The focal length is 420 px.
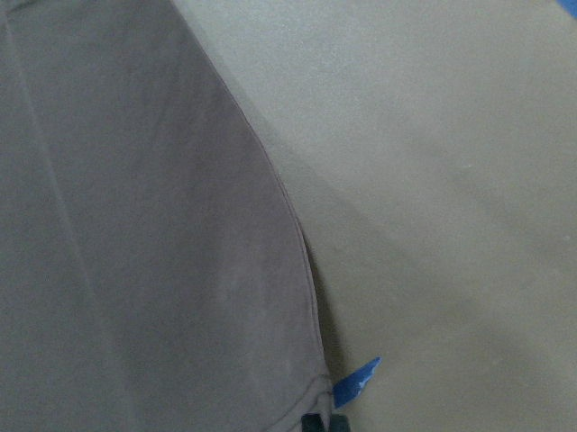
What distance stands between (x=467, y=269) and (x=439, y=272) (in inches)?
0.50

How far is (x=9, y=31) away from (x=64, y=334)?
0.697 feet

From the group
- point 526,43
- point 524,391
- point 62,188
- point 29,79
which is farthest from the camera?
point 29,79

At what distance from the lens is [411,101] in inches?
8.49

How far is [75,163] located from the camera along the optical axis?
0.257 meters

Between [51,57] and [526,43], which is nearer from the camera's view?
[526,43]

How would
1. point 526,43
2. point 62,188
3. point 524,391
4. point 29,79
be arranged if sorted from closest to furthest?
point 524,391, point 526,43, point 62,188, point 29,79

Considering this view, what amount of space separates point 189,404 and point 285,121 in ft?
0.523

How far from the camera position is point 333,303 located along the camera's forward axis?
8.21 inches

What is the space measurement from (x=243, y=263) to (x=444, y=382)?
113 millimetres

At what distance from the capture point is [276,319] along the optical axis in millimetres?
213

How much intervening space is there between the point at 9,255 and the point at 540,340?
29.5 centimetres

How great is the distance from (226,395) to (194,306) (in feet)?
0.160

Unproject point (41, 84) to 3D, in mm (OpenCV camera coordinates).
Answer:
(-163, -86, 274)

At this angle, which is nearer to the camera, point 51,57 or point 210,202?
point 210,202

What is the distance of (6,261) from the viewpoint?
0.842 feet

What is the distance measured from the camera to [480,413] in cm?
18.6

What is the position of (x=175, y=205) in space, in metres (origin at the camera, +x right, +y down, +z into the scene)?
(-0.065, -0.005, 0.237)

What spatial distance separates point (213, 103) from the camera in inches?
9.54

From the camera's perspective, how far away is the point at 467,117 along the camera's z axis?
0.681 feet

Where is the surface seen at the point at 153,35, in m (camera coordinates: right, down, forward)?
(-0.085, -0.112, 0.260)

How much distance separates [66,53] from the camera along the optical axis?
0.898ft

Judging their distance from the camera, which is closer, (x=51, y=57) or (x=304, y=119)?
(x=304, y=119)
